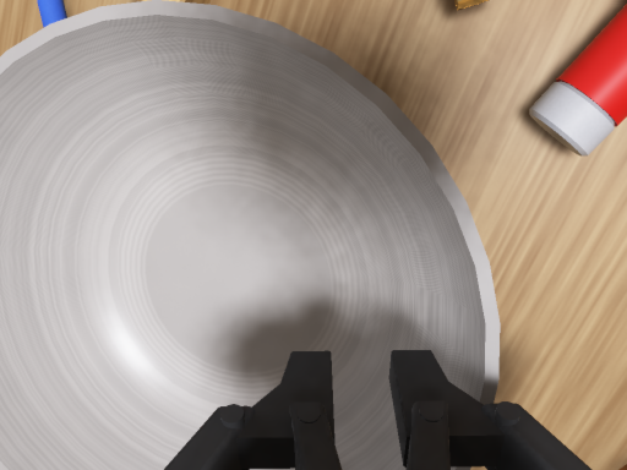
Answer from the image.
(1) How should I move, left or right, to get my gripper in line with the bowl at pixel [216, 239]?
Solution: left
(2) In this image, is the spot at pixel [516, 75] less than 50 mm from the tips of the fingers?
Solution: no
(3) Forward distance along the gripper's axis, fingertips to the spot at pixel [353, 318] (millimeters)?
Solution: 38 mm
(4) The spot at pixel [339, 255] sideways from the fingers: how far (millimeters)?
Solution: left: 3 mm
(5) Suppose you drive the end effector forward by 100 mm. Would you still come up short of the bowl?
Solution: no
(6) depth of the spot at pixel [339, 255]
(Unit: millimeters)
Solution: 162 mm
